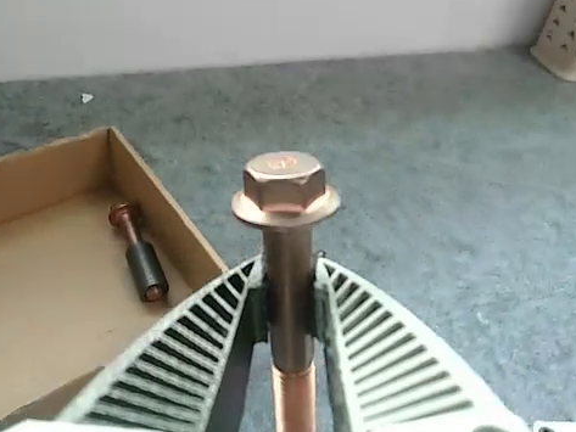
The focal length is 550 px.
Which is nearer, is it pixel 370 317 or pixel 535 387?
pixel 370 317

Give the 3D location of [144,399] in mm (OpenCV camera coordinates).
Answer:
(-23, 29, 91)

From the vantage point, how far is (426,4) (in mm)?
556

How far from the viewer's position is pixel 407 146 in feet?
1.59

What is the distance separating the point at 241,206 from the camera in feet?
0.38

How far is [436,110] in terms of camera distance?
1.743 ft

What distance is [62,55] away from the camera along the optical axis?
1.506 ft

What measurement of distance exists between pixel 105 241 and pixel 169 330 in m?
0.27

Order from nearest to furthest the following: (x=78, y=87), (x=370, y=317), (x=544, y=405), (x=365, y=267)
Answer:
(x=370, y=317)
(x=544, y=405)
(x=365, y=267)
(x=78, y=87)

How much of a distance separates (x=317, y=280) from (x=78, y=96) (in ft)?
1.30

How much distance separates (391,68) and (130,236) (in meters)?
0.35

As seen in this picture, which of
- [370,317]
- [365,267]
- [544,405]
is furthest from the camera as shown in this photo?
[365,267]

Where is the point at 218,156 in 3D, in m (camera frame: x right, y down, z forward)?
(-0.055, -0.048, 0.436)

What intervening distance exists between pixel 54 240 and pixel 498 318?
0.29 meters

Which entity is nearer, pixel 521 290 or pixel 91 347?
pixel 91 347

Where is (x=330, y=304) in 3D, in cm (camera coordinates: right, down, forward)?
(0.9, 1.8, 11.4)

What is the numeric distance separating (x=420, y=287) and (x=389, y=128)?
17.7 centimetres

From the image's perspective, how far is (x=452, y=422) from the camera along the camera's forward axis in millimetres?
78

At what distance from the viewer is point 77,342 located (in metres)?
0.31

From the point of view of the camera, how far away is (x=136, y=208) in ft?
1.20

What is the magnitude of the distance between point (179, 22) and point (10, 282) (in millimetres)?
263

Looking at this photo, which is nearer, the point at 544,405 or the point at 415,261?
the point at 544,405

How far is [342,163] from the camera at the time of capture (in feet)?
1.49
